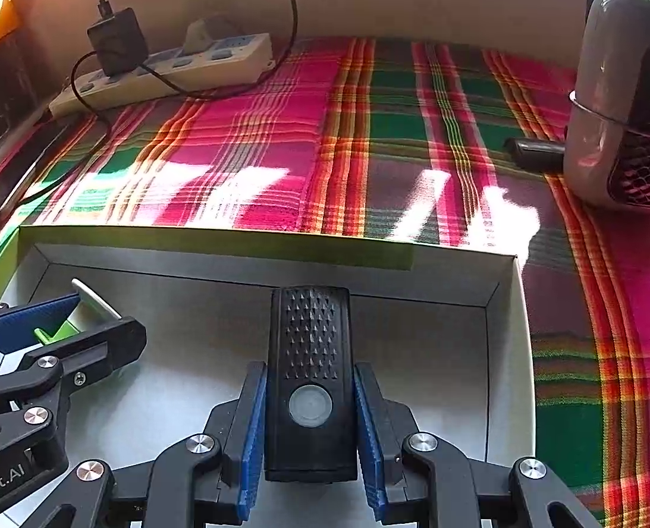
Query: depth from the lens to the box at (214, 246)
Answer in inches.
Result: Its depth is about 5.4 inches.
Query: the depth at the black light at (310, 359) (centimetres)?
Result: Somewhere near 11.1 centimetres.
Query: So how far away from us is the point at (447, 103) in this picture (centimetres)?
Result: It's about 24.7 centimetres away.
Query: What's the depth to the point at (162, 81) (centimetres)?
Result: Its depth is about 27.6 centimetres.
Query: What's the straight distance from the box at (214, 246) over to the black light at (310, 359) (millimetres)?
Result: 59 millimetres or so.
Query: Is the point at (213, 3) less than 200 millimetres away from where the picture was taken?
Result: nope
